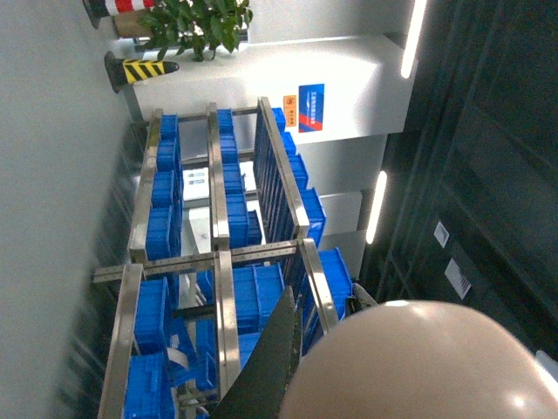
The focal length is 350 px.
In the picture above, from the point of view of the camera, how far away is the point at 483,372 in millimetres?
63

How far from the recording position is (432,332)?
72 mm

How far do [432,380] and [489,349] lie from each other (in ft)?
0.043

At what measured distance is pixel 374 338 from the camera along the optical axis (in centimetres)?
7.4

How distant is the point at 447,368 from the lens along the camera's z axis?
0.215 feet

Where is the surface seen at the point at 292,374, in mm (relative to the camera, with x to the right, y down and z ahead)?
(1, 35, 77)

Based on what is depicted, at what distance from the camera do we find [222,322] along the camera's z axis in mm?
1872

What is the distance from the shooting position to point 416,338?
7.2cm

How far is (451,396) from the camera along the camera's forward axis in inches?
2.45

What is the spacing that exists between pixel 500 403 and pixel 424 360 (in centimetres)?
1.3

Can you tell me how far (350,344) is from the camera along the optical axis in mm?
75

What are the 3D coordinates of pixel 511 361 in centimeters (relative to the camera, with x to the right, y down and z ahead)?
(4.1, 2.7, 6.5)

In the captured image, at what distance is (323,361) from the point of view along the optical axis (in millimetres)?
75

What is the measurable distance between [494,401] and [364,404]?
0.022 metres

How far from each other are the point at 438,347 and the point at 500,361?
11mm

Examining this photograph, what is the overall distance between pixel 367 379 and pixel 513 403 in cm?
2.5

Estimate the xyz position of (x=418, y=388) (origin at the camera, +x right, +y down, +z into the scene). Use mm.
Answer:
(24, 31, 64)
